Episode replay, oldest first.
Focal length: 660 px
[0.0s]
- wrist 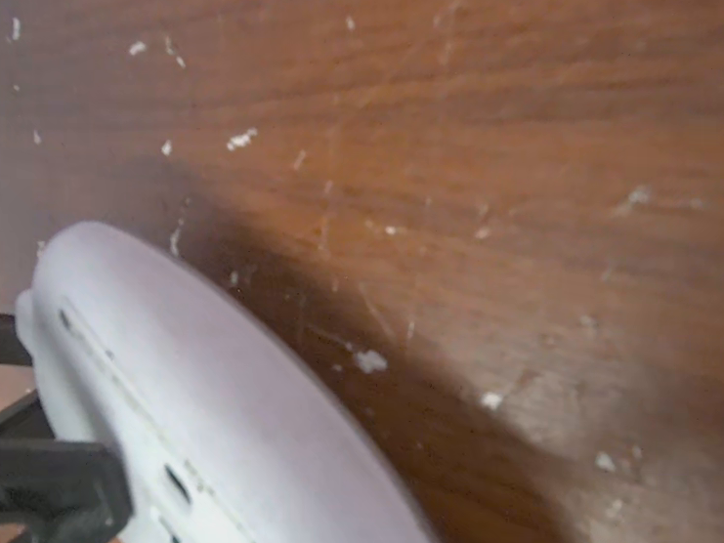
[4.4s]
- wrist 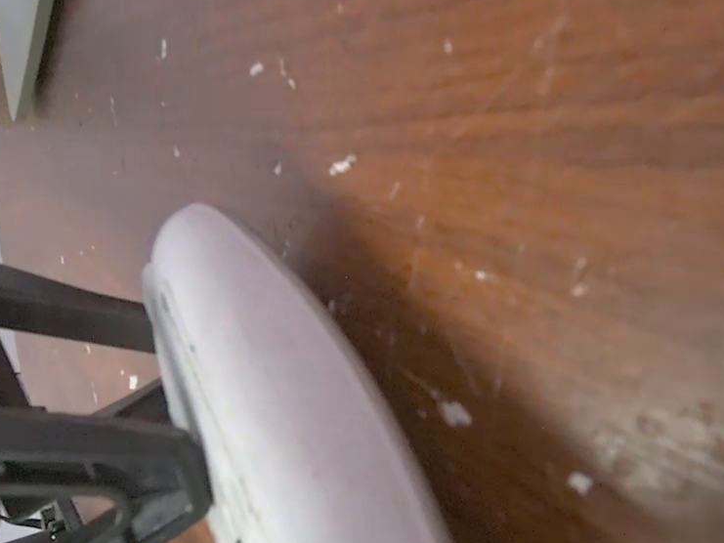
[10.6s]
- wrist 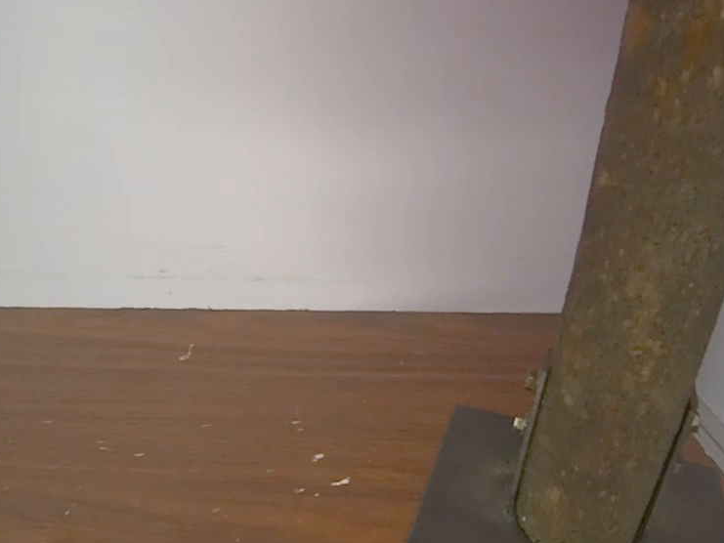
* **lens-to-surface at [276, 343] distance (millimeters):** 470
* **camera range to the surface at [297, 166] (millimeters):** 463
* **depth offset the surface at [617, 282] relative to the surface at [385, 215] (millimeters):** -236
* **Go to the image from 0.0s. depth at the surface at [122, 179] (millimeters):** 145
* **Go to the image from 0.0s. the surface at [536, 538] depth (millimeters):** 90
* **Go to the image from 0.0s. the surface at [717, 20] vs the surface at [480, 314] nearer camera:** surface at [717, 20]
